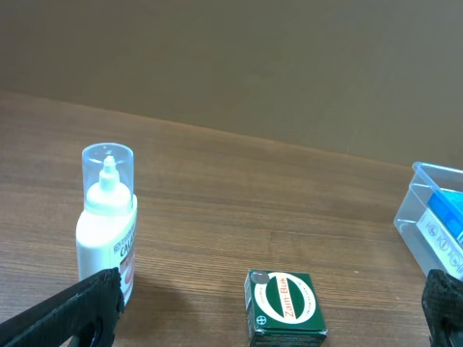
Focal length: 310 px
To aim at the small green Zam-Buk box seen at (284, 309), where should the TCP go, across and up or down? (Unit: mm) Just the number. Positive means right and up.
(8, -143)
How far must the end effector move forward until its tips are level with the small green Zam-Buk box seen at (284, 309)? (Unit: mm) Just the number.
112
